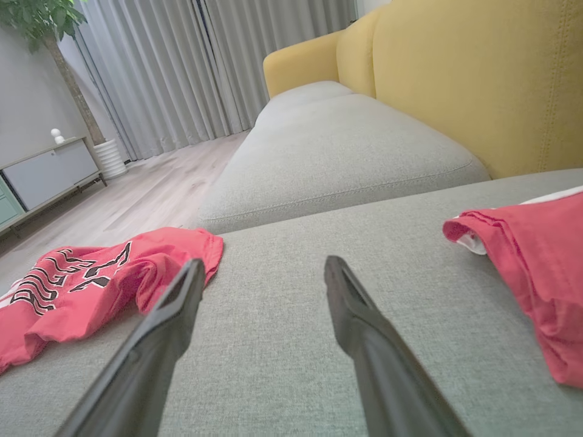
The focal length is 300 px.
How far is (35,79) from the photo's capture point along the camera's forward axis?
255.4 centimetres

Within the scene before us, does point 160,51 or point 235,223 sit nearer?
point 235,223

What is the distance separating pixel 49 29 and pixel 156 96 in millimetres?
1146

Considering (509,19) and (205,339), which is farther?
(509,19)

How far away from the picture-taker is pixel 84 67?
10.781 ft

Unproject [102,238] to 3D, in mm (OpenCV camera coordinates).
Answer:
(-1050, 106, 1555)

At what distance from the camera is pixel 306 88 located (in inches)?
87.87

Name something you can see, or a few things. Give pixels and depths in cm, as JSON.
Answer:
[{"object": "yellow sofa backrest", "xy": [508, 78], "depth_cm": 49.8}]

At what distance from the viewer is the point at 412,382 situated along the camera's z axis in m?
0.062

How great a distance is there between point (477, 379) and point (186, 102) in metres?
3.862

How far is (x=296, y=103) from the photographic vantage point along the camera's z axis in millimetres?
1637

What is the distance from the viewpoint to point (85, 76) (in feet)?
10.798

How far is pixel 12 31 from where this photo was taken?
239.5 cm

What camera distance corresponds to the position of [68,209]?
2.325 meters

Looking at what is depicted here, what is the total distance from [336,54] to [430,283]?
2.595m

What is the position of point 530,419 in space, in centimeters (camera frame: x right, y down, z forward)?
(11.1, 9.3, 13.7)

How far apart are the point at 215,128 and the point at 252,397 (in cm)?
375.2

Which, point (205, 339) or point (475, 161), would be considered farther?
point (475, 161)
